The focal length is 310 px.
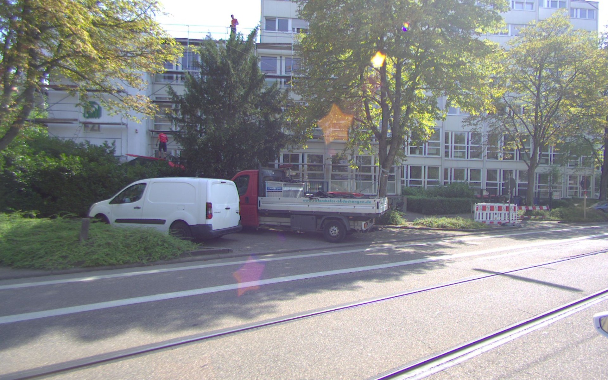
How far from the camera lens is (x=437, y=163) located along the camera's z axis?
31.4 meters

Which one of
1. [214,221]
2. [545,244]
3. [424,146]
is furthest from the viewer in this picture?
[424,146]

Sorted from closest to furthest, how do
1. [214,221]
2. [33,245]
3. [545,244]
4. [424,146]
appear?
[33,245], [214,221], [545,244], [424,146]

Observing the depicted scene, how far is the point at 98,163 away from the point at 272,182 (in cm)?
754

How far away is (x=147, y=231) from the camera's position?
6.88 meters

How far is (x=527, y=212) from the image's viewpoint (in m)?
20.9

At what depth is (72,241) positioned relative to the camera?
6204 mm

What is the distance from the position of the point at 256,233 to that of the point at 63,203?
295 inches

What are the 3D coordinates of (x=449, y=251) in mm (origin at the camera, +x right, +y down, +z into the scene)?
(3601, 1429, 7842)

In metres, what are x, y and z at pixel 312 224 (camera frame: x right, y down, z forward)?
(0.19, 0.95, 9.62)

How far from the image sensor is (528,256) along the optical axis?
7.28m

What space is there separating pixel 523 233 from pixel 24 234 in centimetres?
1496

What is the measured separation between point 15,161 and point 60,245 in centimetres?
786

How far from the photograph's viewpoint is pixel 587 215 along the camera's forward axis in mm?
19201

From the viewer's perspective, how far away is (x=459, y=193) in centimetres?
2530

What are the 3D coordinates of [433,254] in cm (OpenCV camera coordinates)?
(304, 143, 746)

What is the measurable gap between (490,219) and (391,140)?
21.2 ft

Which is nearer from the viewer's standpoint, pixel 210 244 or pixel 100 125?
pixel 210 244

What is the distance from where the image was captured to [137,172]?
1308 centimetres

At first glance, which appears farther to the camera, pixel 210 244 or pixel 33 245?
pixel 210 244

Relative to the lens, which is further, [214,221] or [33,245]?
[214,221]

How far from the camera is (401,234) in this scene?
1072 centimetres

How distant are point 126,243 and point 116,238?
22cm
